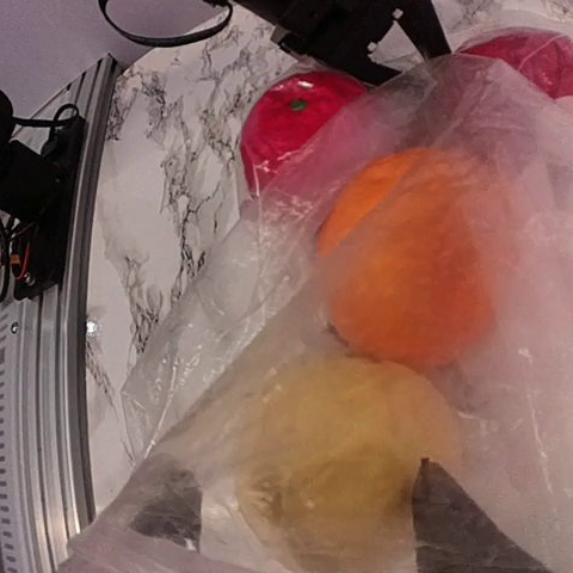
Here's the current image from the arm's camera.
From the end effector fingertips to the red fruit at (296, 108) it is 14.1 cm.
